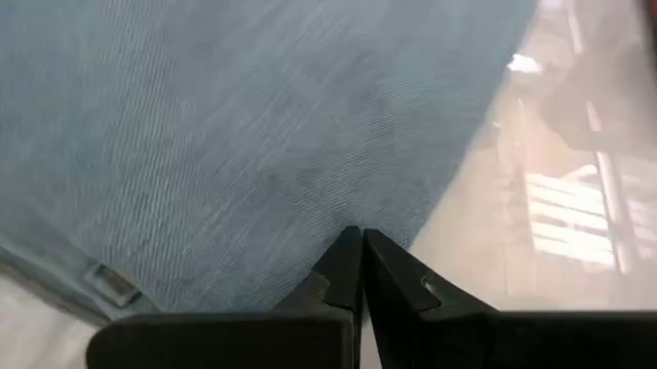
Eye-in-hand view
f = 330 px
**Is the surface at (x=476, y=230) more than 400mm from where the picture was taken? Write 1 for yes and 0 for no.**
0

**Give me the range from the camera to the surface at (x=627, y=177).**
211mm.

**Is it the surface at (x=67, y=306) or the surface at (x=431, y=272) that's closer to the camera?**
The surface at (x=431, y=272).

